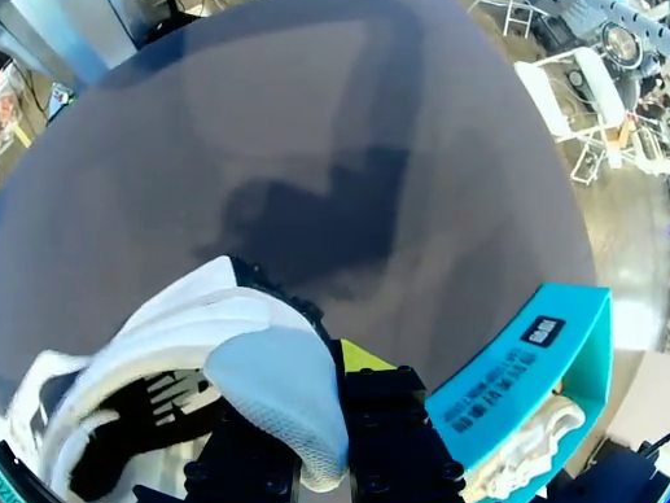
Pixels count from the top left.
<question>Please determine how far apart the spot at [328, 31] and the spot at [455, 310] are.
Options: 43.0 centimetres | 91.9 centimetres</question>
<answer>43.0 centimetres</answer>
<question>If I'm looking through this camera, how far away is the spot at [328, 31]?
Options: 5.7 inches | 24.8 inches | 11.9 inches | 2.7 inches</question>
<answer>11.9 inches</answer>
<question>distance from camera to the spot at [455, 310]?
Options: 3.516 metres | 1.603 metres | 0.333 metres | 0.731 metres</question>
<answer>0.333 metres</answer>
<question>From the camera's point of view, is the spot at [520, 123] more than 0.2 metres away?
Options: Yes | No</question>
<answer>Yes</answer>
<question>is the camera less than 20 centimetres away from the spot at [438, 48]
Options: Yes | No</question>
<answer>No</answer>
